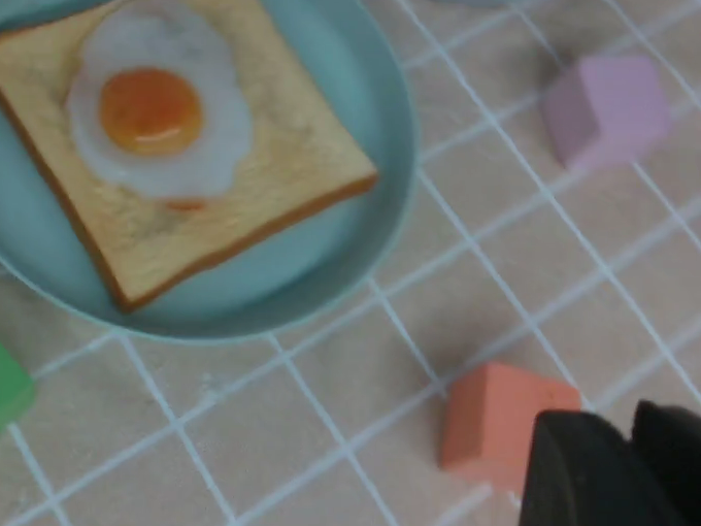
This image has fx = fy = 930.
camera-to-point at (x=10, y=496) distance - 11.9 inches
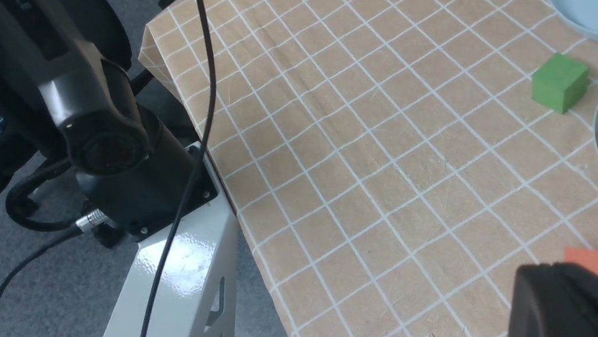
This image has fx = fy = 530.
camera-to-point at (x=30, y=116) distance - 47.4 inches
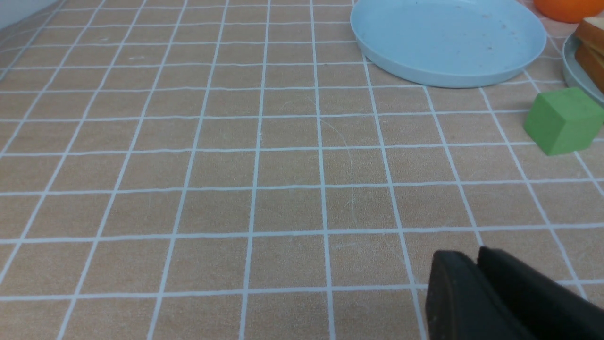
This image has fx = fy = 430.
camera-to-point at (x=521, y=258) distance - 10.1 inches
